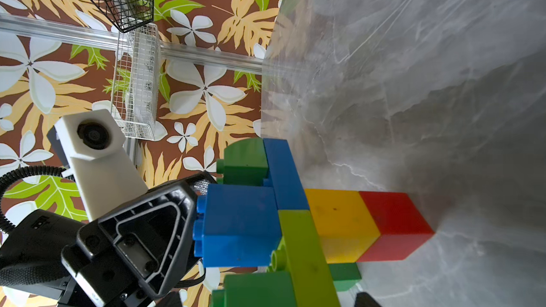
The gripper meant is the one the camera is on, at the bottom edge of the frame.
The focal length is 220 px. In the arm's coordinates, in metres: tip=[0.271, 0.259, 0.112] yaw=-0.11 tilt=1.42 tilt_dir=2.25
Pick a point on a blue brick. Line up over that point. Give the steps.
Blue brick: at (236, 227)
Going straight down, the gripper lands at: (457, 297)
Error right in the image ≈ -0.005 m
Error up in the image ≈ 0.032 m
Image right, in the arm's axes = (cos(yaw), sin(yaw)) = (cos(-0.11), sin(-0.11)) = (0.994, -0.110)
Image up, in the arm's axes = (-sin(yaw), cos(yaw)) = (0.110, 0.994)
Move = error right × image right + error up × image up = -0.005 × (0.994, -0.110) + 0.032 × (0.110, 0.994) = (-0.001, 0.032) m
New position = tip + move = (0.271, 0.259) + (-0.001, 0.032) = (0.270, 0.291) m
Distance to move = √((-0.001)² + 0.032²) = 0.032 m
Lined up before the move (within 0.02 m)? 0.032 ≥ 0.02, so no
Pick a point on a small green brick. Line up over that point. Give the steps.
Small green brick: at (243, 166)
Going straight down, the gripper lands at: (457, 297)
Error right in the image ≈ -0.026 m
Error up in the image ≈ 0.070 m
Image right, in the arm's axes = (cos(yaw), sin(yaw)) = (cos(-0.11), sin(-0.11)) = (0.994, -0.110)
Image up, in the arm's axes = (-sin(yaw), cos(yaw)) = (0.110, 0.994)
Move = error right × image right + error up × image up = -0.026 × (0.994, -0.110) + 0.070 × (0.110, 0.994) = (-0.018, 0.072) m
New position = tip + move = (0.271, 0.259) + (-0.018, 0.072) = (0.253, 0.331) m
Distance to move = √((-0.018)² + 0.072²) = 0.074 m
Lined up before the move (within 0.02 m)? 0.074 ≥ 0.02, so no
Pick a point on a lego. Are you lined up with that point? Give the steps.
Lego: at (347, 229)
Going straight down, the gripper lands at: (457, 297)
Error right in the image ≈ -0.007 m
Error up in the image ≈ 0.032 m
Image right, in the arm's axes = (cos(yaw), sin(yaw)) = (cos(-0.11), sin(-0.11)) = (0.994, -0.110)
Image up, in the arm's axes = (-sin(yaw), cos(yaw)) = (0.110, 0.994)
Move = error right × image right + error up × image up = -0.007 × (0.994, -0.110) + 0.032 × (0.110, 0.994) = (-0.003, 0.033) m
New position = tip + move = (0.271, 0.259) + (-0.003, 0.033) = (0.268, 0.292) m
Distance to move = √((-0.003)² + 0.033²) = 0.033 m
Lined up (within 0.02 m)? 0.033 ≥ 0.02, so no
